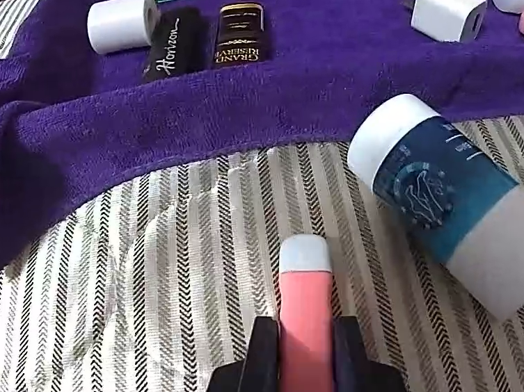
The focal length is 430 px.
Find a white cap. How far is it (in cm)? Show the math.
Position in the image: (388, 123)
Opposite edges: (352, 171), (418, 98)
Span in the image = √((418 − 352)² + (171 − 98)²) = 98 px
True span ≈ 3.2 cm
Depth = focal length × true span / span in the image = 430 × 3.2 / 98 = 14.0 cm
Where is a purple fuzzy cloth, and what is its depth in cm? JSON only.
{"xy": [60, 123], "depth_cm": 12.8}
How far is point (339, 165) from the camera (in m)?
0.160
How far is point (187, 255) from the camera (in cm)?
14.2
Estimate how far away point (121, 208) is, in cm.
15.0
